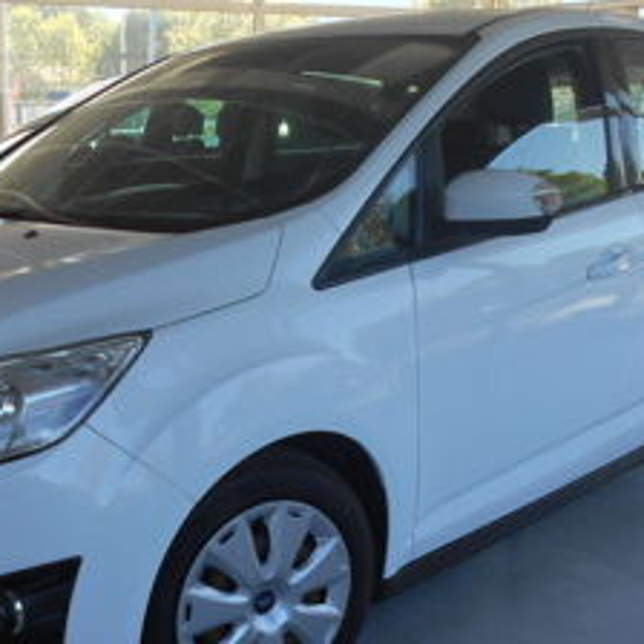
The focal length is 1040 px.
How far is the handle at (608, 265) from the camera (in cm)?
270.9
